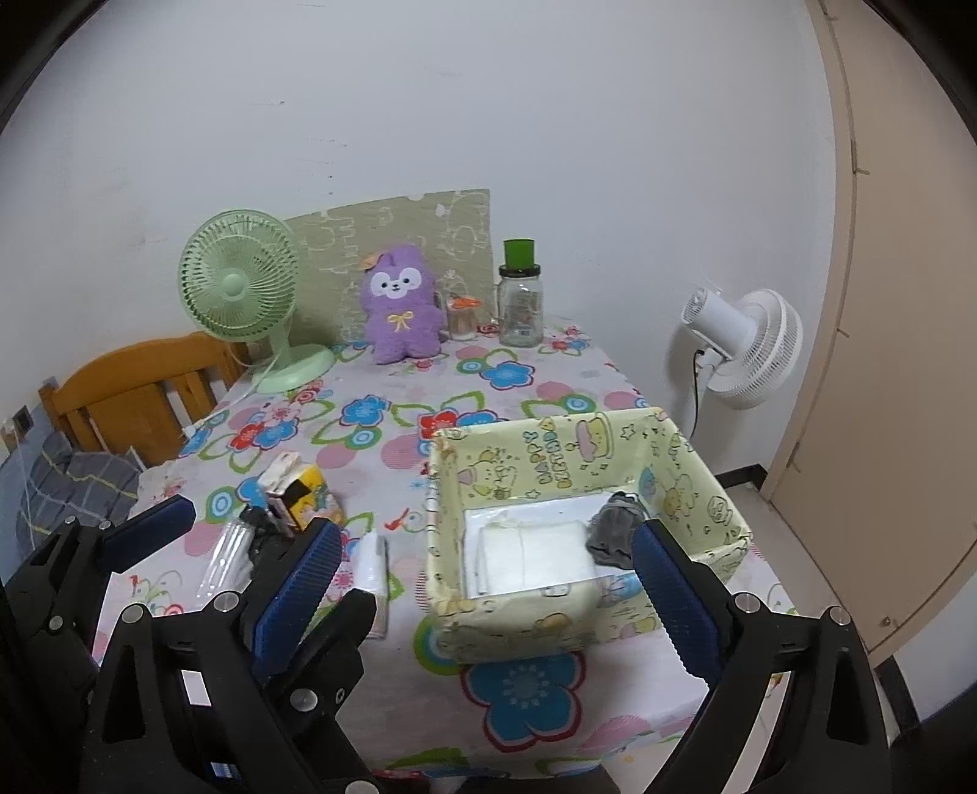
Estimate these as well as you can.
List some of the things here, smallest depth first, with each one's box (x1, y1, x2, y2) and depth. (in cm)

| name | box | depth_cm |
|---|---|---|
| clear plastic package | [195, 517, 255, 610] | 25.3 |
| dark gray cloth | [586, 492, 648, 570] | 26.0 |
| white folded cloth | [475, 515, 597, 595] | 26.2 |
| yellow small box | [258, 452, 345, 532] | 28.6 |
| green desk fan | [178, 209, 335, 394] | 43.1 |
| glass jar | [497, 239, 543, 348] | 60.6 |
| purple plush toy | [360, 244, 445, 364] | 61.3 |
| white fan | [681, 288, 802, 409] | 62.9 |
| glass jar | [446, 296, 481, 341] | 66.4 |

